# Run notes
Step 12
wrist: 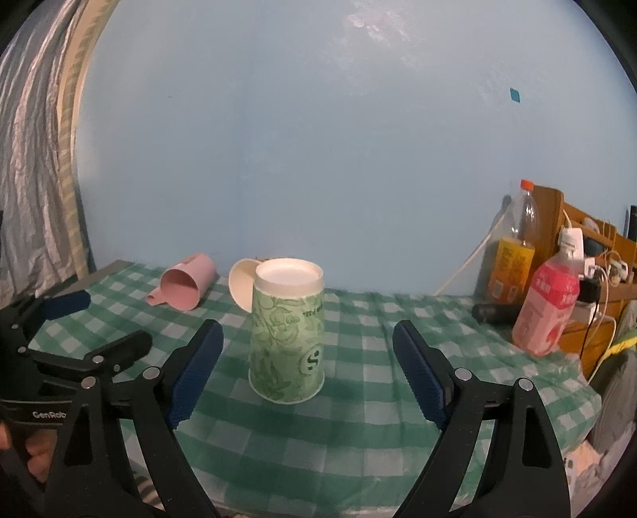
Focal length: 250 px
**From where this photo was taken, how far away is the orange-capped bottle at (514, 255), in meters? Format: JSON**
{"answer_m": 0.339}

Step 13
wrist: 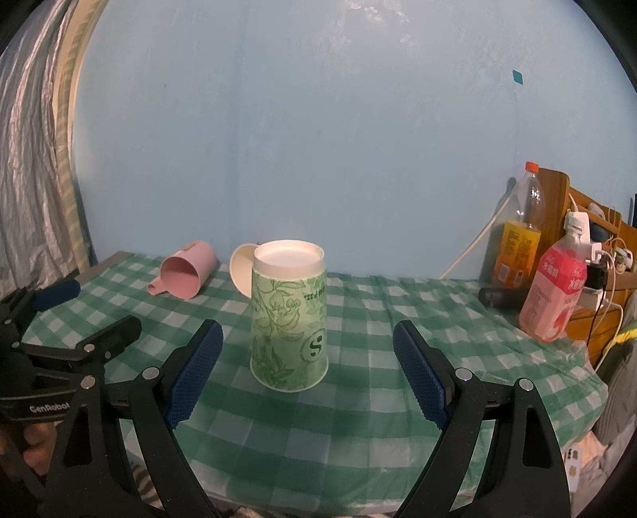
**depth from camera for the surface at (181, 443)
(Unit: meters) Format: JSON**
{"answer_m": 0.143}

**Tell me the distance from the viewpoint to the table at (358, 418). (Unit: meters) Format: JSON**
{"answer_m": 0.186}

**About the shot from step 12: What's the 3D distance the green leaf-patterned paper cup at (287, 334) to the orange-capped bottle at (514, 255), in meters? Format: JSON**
{"answer_m": 0.432}

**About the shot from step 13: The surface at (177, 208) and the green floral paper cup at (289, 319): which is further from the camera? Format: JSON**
{"answer": "surface at (177, 208)"}

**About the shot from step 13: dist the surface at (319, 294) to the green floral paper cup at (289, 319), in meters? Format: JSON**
{"answer_m": 0.031}

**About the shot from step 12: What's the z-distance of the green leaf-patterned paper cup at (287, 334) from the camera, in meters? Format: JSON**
{"answer_m": 0.194}

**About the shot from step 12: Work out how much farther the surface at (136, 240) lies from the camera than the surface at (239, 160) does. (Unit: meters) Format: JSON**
{"answer_m": 0.078}

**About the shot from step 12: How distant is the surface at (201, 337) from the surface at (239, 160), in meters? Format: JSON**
{"answer_m": 0.398}

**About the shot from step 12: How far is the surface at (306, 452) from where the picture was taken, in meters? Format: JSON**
{"answer_m": 0.164}

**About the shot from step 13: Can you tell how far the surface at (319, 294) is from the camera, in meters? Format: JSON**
{"answer_m": 0.196}

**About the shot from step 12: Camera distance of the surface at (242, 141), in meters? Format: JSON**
{"answer_m": 0.403}

